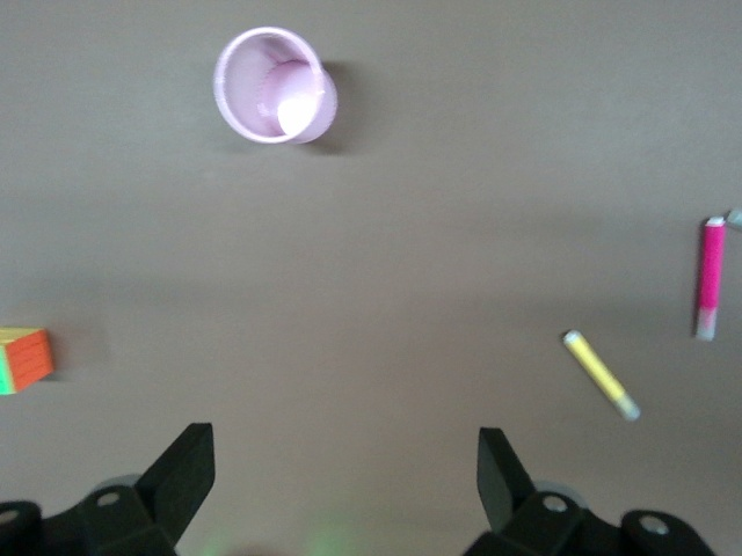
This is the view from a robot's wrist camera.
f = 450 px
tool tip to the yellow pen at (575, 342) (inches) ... 16.1
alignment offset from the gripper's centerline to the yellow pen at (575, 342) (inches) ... 9.2 right, then 1.3 down
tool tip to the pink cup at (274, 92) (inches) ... 15.8
